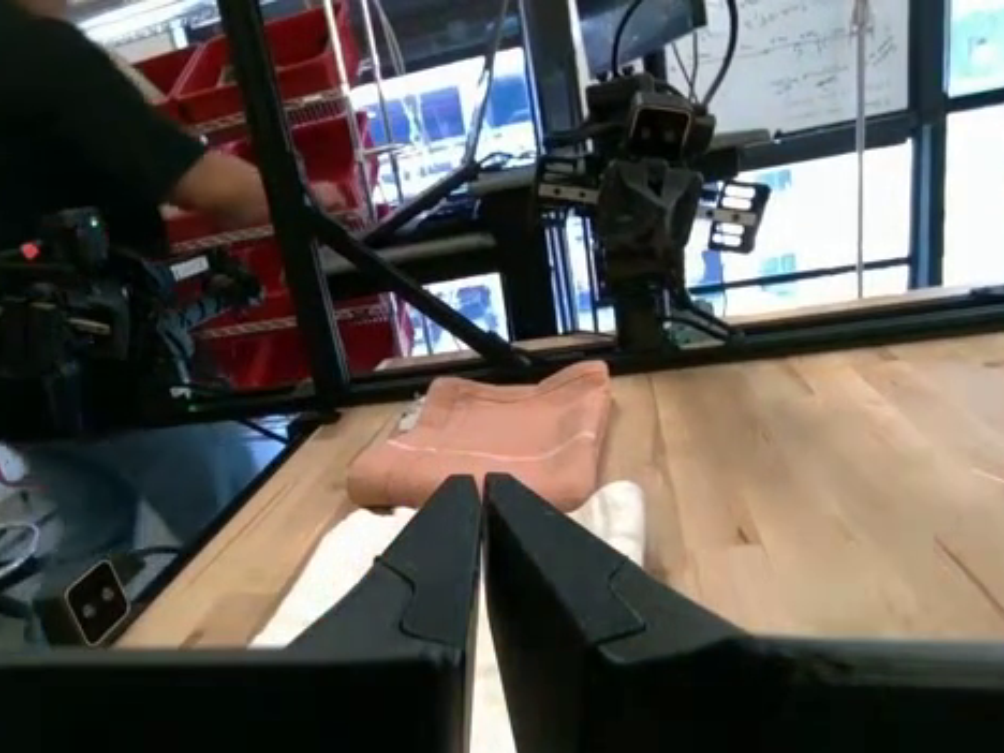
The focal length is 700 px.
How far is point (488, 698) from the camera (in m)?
0.332
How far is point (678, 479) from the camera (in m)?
0.490
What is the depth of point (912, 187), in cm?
301.6
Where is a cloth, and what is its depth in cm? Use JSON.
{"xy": [520, 430], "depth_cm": 63.3}
